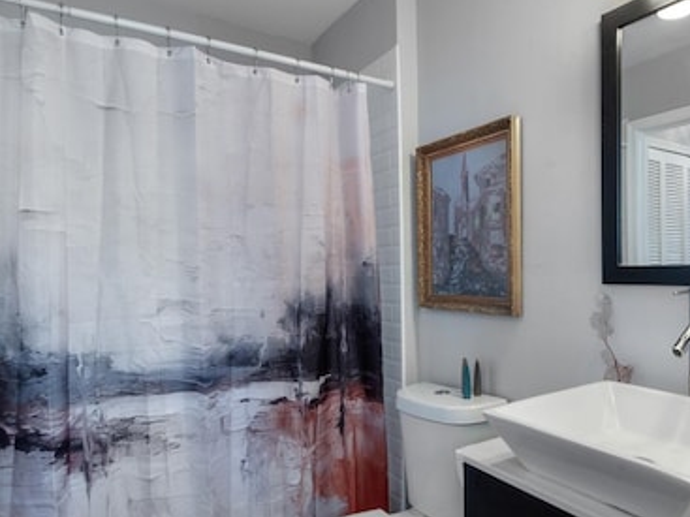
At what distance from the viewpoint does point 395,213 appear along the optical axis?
2.02 meters

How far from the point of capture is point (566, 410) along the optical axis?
1030 millimetres

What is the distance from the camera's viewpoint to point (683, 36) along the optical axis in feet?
3.47

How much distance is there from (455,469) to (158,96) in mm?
1456

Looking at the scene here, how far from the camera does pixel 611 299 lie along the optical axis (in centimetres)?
119

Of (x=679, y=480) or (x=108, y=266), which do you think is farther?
(x=108, y=266)

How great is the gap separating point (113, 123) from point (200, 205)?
0.32 m

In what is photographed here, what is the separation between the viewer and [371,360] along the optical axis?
1.91 metres

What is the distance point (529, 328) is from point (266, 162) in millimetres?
1022

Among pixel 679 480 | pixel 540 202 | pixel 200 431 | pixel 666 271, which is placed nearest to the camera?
pixel 679 480

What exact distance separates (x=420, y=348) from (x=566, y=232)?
0.84 meters

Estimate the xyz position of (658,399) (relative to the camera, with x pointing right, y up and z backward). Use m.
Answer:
(0.68, -0.31, -0.97)

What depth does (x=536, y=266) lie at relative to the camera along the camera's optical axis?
1.43 metres

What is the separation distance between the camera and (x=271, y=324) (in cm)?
176

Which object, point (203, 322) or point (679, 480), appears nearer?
point (679, 480)

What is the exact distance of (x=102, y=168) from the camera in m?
1.61

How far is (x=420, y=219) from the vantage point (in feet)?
6.33

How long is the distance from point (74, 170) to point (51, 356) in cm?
52

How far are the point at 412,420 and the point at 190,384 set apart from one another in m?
0.71

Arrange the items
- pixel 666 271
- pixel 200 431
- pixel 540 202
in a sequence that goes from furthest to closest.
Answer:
1. pixel 200 431
2. pixel 540 202
3. pixel 666 271

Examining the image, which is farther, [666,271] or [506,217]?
[506,217]

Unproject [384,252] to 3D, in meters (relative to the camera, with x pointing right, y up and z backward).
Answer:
(0.18, 0.02, -2.05)

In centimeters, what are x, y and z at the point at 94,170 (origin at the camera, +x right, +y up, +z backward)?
(-68, 24, -160)
